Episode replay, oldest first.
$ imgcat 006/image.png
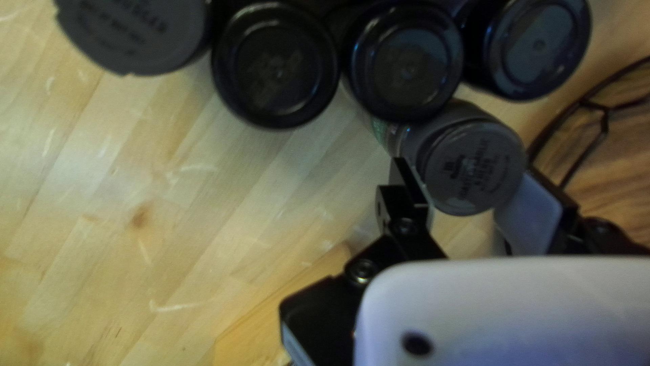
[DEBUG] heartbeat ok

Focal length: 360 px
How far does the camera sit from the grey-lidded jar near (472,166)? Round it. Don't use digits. Five inches.
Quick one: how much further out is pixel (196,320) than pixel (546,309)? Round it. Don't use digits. Nine inches.
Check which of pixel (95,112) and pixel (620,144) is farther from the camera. Pixel (620,144).
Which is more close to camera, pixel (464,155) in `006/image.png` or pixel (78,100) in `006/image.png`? Pixel (464,155) in `006/image.png`.
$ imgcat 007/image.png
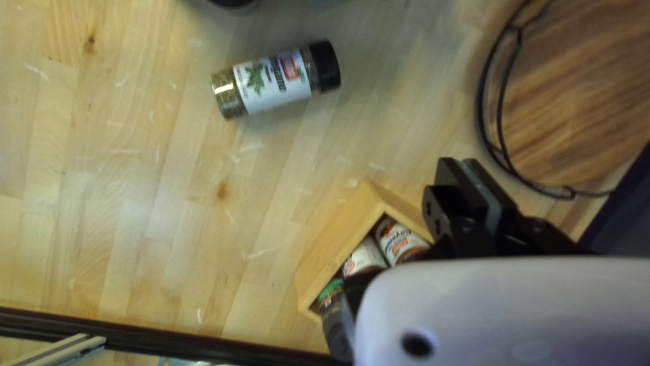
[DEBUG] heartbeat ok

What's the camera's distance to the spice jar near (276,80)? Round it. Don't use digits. Twelve inches.
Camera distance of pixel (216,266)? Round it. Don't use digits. Sixteen inches.
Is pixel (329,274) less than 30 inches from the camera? Yep.
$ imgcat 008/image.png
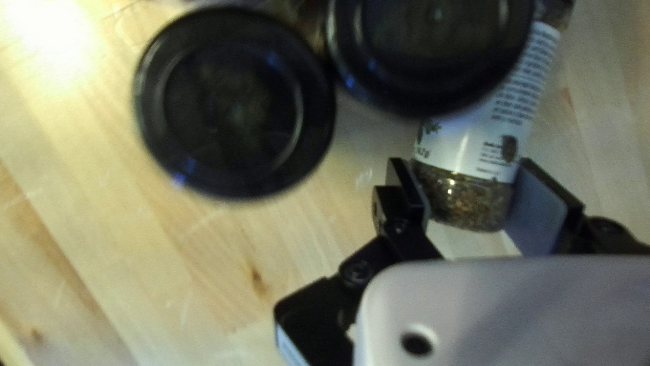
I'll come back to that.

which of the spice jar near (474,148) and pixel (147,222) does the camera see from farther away Pixel (147,222).
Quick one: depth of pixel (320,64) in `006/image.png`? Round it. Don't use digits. Five inches.
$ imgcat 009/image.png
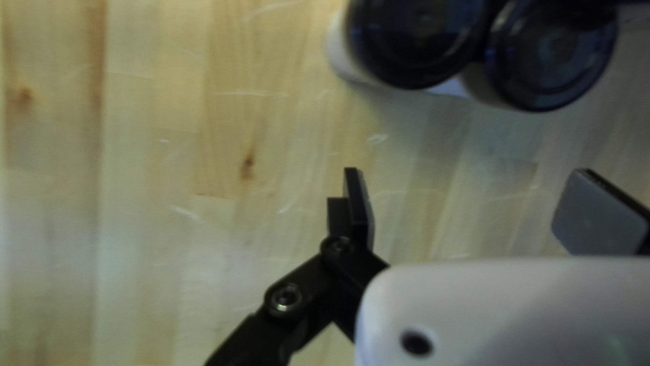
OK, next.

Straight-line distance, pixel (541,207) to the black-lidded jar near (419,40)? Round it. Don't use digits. Eight inches.
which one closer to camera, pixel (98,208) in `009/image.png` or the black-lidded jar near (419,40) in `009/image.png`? The black-lidded jar near (419,40) in `009/image.png`.
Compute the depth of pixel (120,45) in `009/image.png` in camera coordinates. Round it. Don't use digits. Eight inches.
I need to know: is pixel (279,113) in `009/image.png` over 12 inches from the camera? Nope.
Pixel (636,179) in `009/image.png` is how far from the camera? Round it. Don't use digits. Ten inches.
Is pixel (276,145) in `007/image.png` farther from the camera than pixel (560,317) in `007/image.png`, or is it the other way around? Pixel (276,145) in `007/image.png`.
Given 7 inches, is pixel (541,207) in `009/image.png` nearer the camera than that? Nope.
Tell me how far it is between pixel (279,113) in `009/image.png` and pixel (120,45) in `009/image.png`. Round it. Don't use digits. Four inches.
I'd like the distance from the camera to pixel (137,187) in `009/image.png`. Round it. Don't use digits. Nine inches.
